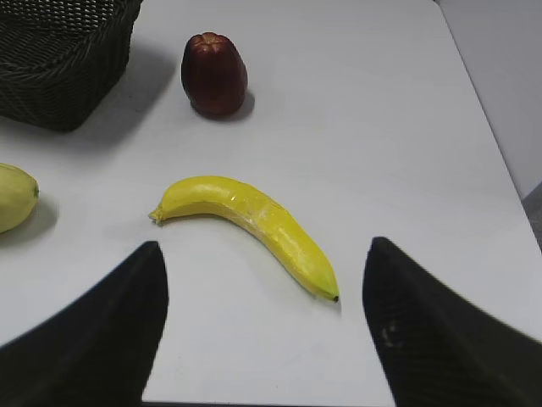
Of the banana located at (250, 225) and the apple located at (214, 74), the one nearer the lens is the banana.
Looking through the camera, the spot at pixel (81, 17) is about forty-eight centimetres away.
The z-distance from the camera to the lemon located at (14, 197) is thirty-four centimetres.
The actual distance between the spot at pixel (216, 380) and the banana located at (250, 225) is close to twelve centimetres.
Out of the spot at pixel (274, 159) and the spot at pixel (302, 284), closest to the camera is the spot at pixel (302, 284).
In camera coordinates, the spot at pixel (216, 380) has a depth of thirty centimetres.
